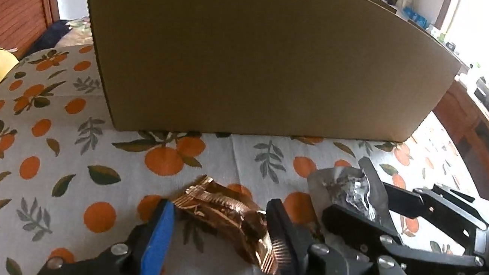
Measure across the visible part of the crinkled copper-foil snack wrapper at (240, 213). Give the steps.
Real size ≈ 2.5 cm
Edge pixels: (224, 236), (251, 200)
Apparent size = √((251 - 224)² + (236 - 200)²) = 45 px
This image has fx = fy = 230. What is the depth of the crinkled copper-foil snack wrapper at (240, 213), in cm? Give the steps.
Depth = focal length · real size / apparent size = 230 · 2.5 / 45 = 12.8 cm
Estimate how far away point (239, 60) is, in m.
0.12
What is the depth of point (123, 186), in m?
0.14
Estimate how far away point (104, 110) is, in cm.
17.5
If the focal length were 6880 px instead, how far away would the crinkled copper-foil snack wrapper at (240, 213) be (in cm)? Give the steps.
Depth = focal length · real size / apparent size = 6880 · 2.5 / 45 = 382.2 cm
